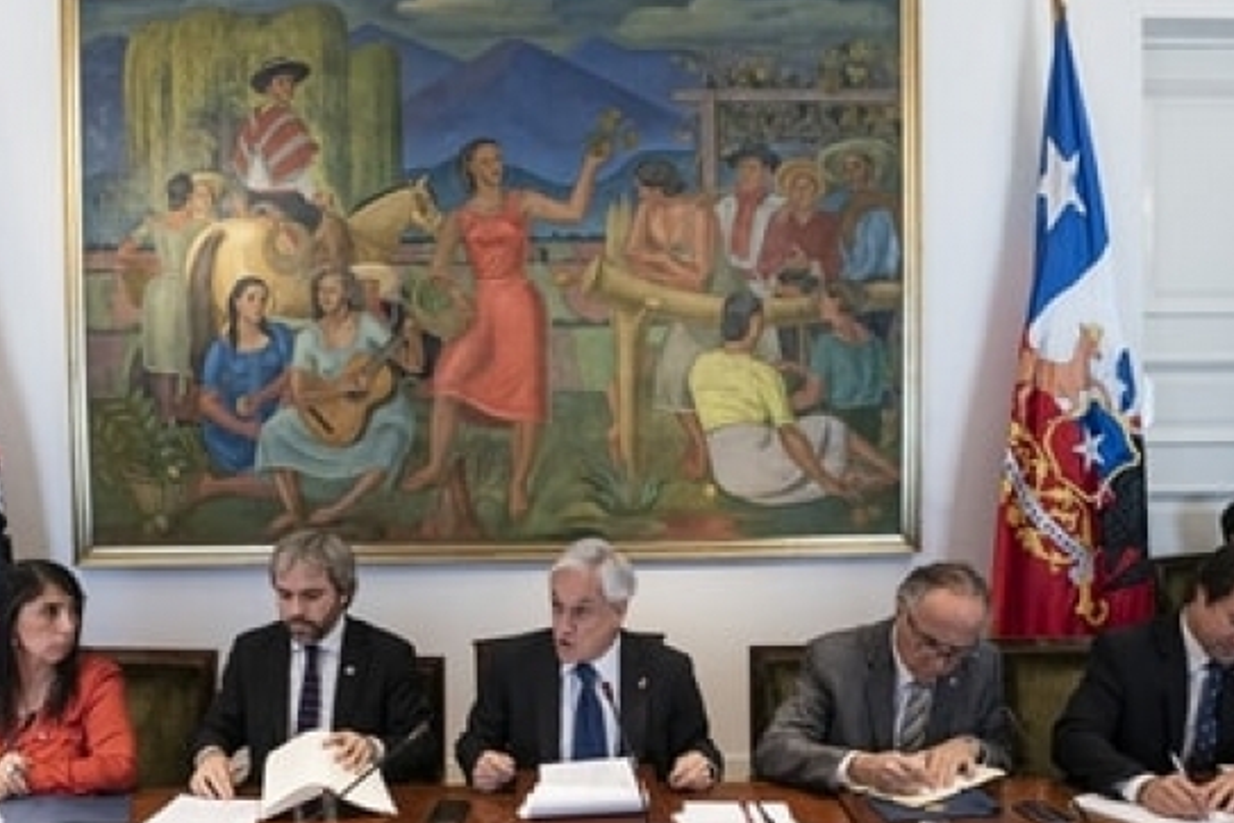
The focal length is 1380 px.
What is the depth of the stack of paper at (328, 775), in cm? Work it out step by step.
Edges: (259, 809), (396, 806)
Actual size ≈ 24.8 cm
Apparent size = √((396 - 259)² + (809 - 806)²) = 137 px
Depth = focal length × actual size / apparent size = 1380 × 24.8 / 137 = 249.8 cm
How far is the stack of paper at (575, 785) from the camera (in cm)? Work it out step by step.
Edges: (519, 805), (647, 798)
Actual size ≈ 22.6 cm
Apparent size = √((647 - 519)² + (805 - 798)²) = 128 px
Depth = focal length × actual size / apparent size = 1380 × 22.6 / 128 = 243.7 cm
